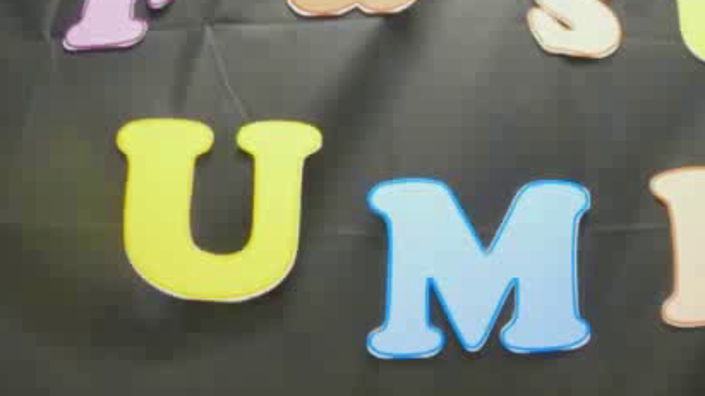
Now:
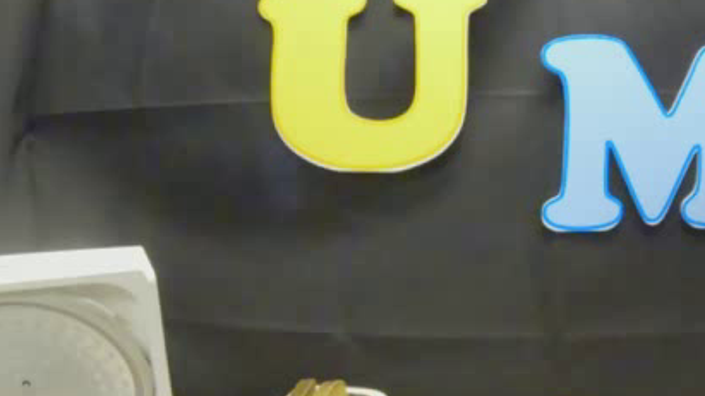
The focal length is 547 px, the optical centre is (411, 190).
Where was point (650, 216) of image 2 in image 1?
[471, 344]
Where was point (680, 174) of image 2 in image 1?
[499, 304]
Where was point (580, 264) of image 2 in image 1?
[405, 386]
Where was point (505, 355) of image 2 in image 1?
out of view
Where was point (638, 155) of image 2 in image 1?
[458, 289]
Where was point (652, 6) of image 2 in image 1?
[481, 144]
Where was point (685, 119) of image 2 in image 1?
[503, 255]
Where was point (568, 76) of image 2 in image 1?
[393, 219]
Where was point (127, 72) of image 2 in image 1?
[1, 185]
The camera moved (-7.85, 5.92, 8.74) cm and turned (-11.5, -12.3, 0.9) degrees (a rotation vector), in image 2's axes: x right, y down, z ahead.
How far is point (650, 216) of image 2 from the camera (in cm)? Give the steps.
In image 1: (471, 344)
Lens distortion: too large to triangulate
Depth by eye ≈ 77.0 cm
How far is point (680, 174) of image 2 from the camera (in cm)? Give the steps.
In image 1: (499, 304)
Lens distortion: too large to triangulate
Depth by eye ≈ 75.4 cm
